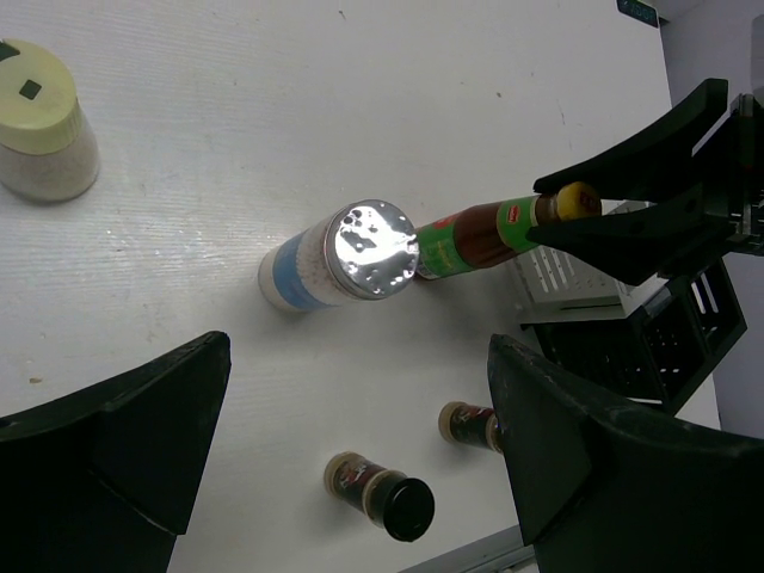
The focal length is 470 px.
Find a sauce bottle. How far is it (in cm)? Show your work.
Pixel: (484, 235)
Endpoints: (500, 202), (513, 257)
Size in pixels = √((513 - 500)² + (257 - 202)²) = 57 px
Physical size ≈ 4.3 cm
Depth = focal length × physical size / size in pixels = 470 × 4.3 / 57 = 35.5 cm
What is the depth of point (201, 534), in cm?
34.5
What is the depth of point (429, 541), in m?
0.439
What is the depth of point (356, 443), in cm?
41.4
